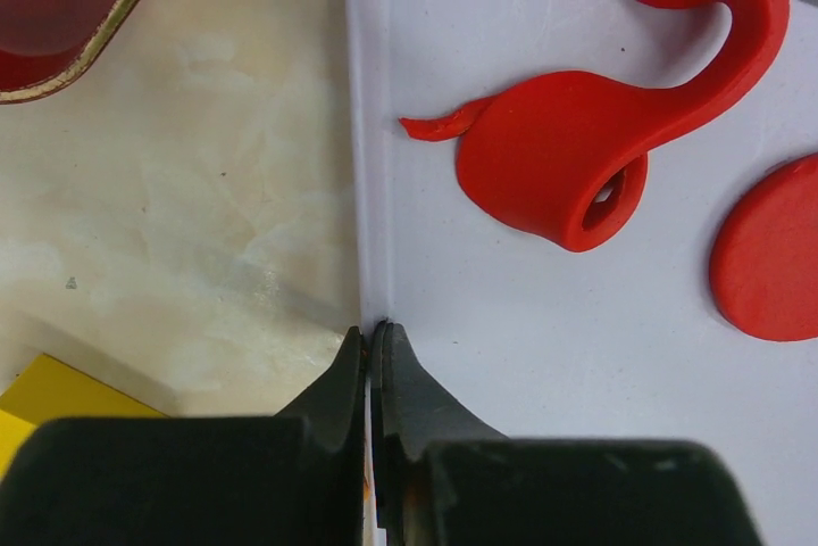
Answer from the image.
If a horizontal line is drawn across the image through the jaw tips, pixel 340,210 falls above it.
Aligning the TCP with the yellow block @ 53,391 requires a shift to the left.
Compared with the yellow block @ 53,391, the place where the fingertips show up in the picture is higher.
